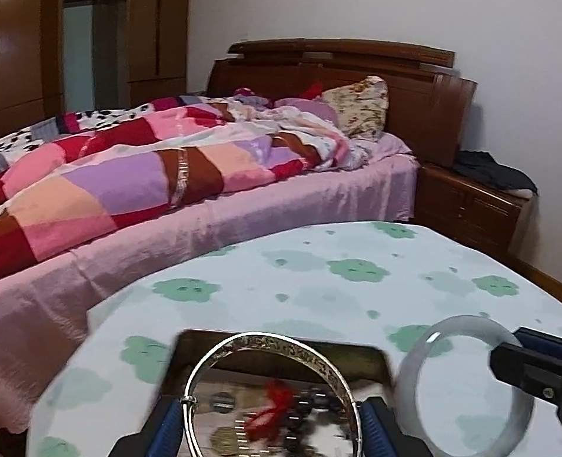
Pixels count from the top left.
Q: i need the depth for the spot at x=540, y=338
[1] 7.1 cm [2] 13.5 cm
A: [2] 13.5 cm
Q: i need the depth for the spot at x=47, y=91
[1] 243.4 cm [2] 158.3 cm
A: [1] 243.4 cm
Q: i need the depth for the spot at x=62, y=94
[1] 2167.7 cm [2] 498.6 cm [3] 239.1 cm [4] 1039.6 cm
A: [3] 239.1 cm
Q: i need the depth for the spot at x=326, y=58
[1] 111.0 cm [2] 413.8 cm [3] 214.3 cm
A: [3] 214.3 cm
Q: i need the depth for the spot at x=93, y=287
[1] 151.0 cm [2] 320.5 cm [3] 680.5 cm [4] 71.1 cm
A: [4] 71.1 cm
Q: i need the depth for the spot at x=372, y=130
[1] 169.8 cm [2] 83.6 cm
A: [1] 169.8 cm
